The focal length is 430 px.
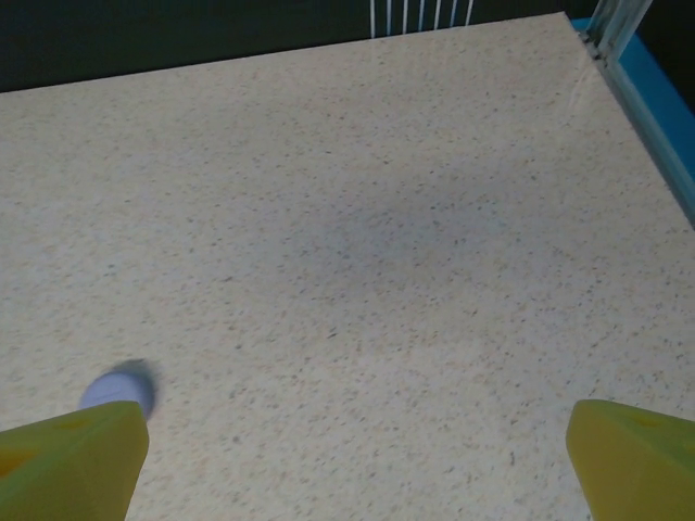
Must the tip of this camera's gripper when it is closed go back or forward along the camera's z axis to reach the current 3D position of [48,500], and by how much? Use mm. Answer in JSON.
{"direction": "back", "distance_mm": 27}

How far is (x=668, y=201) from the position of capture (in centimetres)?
36.9

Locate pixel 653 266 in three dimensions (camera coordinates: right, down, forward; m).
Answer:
(0.247, 0.001, 0.342)

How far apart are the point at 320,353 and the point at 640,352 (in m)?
0.238

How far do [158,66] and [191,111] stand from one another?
0.308 feet

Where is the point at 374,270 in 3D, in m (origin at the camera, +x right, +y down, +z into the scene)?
(0.021, 0.005, 0.355)

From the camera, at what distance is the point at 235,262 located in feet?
1.205

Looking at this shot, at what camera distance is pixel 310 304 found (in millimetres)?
345

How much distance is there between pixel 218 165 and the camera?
418 millimetres

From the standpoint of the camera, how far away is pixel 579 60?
45.4 cm

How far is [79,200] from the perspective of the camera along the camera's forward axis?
408mm

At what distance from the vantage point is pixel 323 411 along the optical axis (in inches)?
12.08

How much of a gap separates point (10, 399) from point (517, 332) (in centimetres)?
39.3

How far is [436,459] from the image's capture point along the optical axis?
0.945 ft

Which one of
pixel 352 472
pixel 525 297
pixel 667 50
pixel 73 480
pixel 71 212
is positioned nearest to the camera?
pixel 73 480

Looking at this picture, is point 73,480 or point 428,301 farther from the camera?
point 428,301

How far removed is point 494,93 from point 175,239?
0.349 meters

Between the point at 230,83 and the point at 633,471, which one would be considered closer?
the point at 633,471

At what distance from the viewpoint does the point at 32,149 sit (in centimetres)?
44.3

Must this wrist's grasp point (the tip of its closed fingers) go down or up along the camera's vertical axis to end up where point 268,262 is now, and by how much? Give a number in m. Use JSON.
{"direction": "up", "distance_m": 0.037}

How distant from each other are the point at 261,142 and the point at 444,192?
0.189 meters

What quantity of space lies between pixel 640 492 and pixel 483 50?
1.626ft

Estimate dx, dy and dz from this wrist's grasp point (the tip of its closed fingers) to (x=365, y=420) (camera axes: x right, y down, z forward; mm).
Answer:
(10, 76, 209)

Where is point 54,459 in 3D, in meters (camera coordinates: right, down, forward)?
(-0.047, 0.031, 0.067)

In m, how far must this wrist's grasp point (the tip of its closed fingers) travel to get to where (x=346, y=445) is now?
0.222

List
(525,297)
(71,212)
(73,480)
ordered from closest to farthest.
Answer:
(73,480) < (525,297) < (71,212)

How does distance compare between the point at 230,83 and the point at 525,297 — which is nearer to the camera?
the point at 525,297
